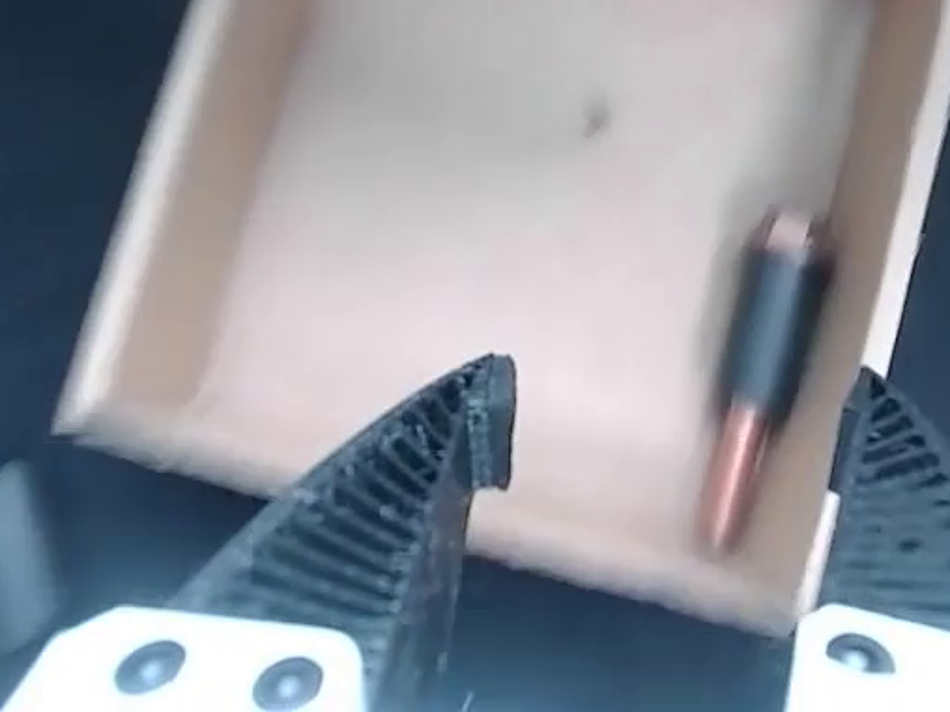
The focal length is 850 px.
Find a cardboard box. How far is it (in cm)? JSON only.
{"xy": [507, 66], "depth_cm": 19.8}
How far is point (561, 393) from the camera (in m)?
0.193
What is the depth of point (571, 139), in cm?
19.6
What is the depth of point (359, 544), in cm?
9.0
